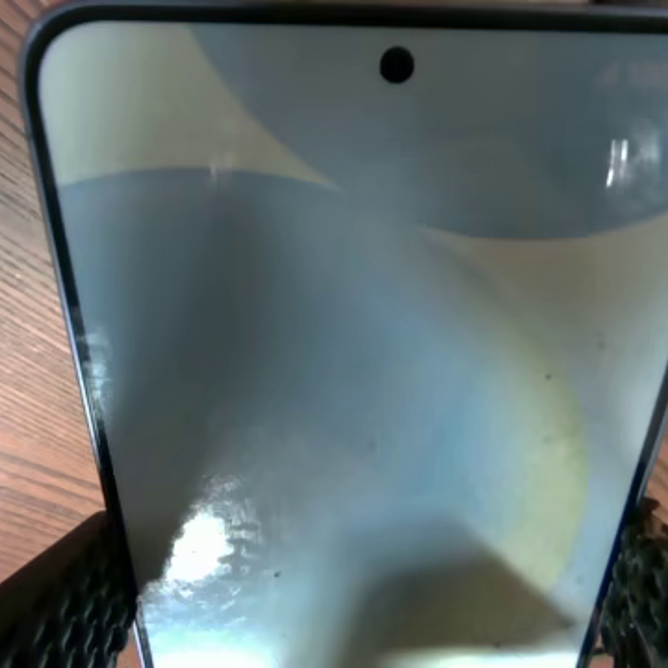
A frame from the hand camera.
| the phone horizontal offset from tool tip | 0.005 meters to the right |
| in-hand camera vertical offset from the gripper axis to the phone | 0.041 meters up |
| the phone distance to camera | 0.072 meters |
